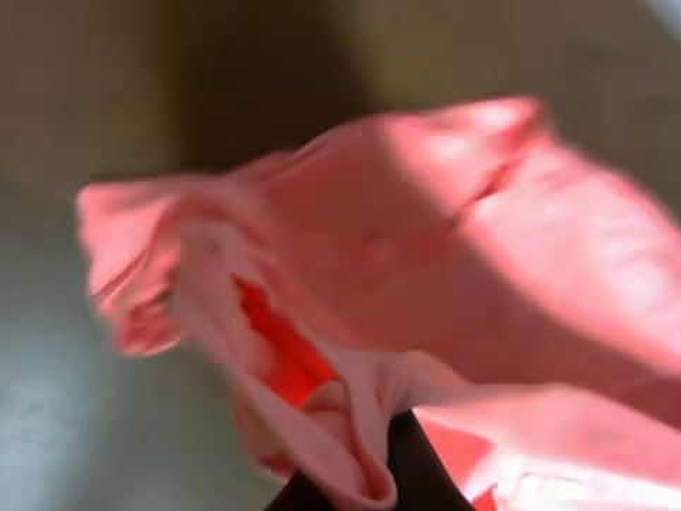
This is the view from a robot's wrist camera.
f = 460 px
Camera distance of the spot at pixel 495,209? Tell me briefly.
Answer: Close to 33.2 cm.
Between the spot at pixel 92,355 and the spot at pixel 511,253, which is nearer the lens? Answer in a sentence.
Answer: The spot at pixel 92,355 is in front.
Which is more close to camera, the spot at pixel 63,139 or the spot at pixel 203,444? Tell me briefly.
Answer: Closer: the spot at pixel 63,139
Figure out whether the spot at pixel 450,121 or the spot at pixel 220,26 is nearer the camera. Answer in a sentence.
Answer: I'd say the spot at pixel 220,26.
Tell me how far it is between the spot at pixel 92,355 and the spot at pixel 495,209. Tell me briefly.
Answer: Somewhere around 27.2 cm.
